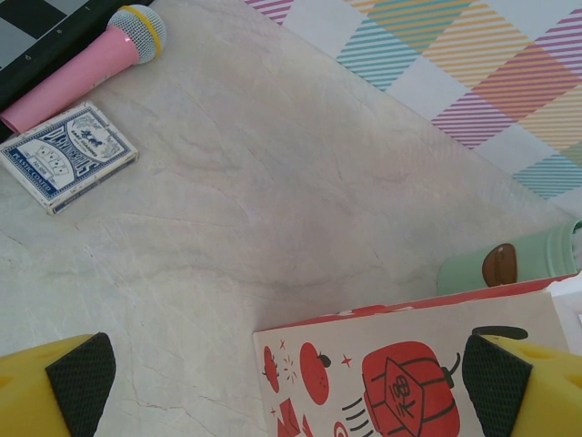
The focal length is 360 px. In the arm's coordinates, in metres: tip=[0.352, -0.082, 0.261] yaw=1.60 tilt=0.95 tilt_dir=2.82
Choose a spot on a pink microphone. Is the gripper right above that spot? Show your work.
Pink microphone: pixel (132, 40)
Where the gripper would land: (161, 369)
Gap right in the image ≈ -0.072 m
Gap up in the image ≈ 0.288 m
Image right, in the arm's axes = (cos(yaw), sin(yaw)) = (cos(1.60), sin(1.60)) = (-0.029, 1.000)
Image up, in the arm's axes = (-sin(yaw), cos(yaw)) = (-1.000, -0.029)
Move = gap right × image right + gap up × image up = -0.072 × (-0.029, 1.000) + 0.288 × (-1.000, -0.029) = (-0.286, -0.080) m
Goal = tip + move = (0.352, -0.082) + (-0.286, -0.080) = (0.066, -0.162) m
Length of the move = √((-0.286)² + (-0.080)²) = 0.297 m
Lined up (within 0.02 m)? 0.297 ≥ 0.02, so no
